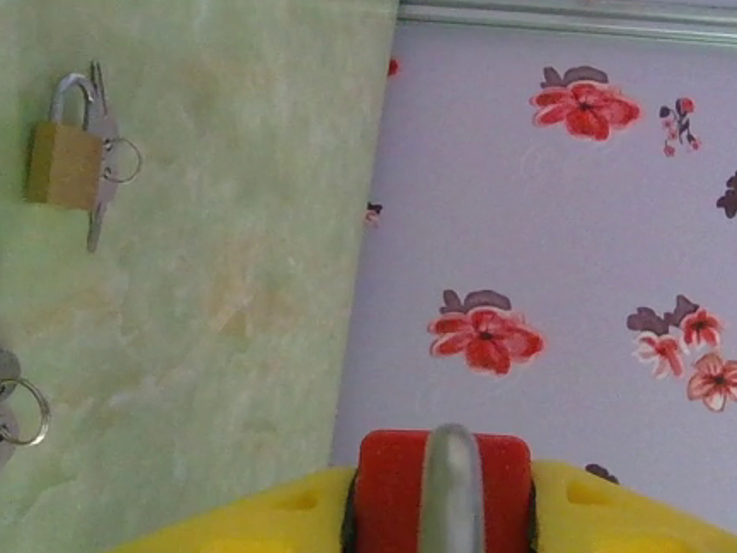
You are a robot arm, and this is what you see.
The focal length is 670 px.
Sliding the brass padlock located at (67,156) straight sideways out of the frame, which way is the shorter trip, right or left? Left.
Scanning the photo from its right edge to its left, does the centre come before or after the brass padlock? Before.
